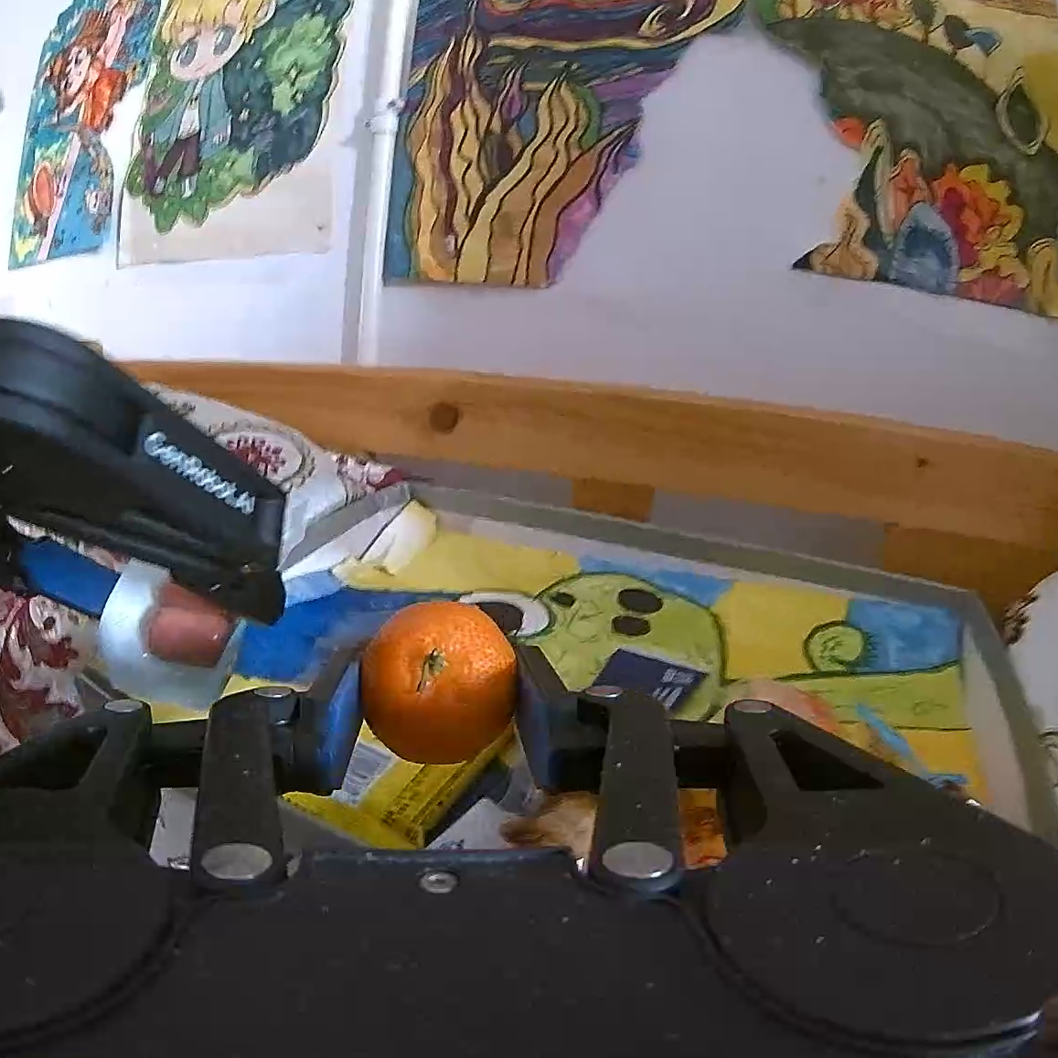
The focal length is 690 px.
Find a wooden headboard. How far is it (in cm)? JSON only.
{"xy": [987, 515], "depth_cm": 28.9}
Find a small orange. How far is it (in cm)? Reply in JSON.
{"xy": [438, 671], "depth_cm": 12.6}
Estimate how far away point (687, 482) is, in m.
0.368
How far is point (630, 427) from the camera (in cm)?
37.7
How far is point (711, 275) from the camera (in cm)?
40.4
